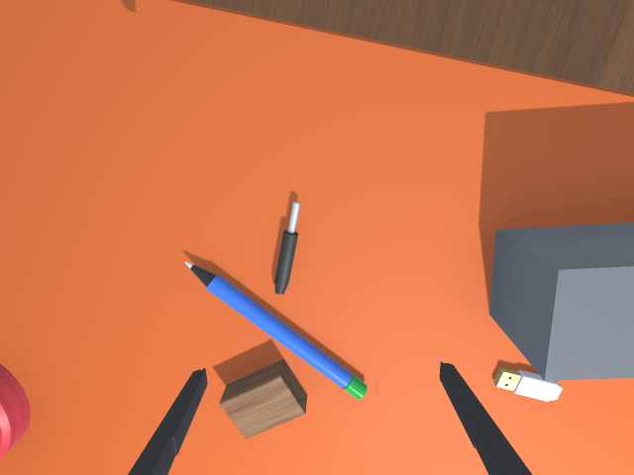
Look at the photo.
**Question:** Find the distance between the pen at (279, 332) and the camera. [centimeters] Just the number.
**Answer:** 22.4

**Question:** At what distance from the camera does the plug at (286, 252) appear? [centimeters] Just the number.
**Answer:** 21.1

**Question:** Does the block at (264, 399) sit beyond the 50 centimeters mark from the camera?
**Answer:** No

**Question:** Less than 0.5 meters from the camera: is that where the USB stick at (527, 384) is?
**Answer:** Yes

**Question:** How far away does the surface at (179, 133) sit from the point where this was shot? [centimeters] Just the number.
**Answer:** 20.2

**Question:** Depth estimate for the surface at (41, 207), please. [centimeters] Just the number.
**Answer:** 21.7

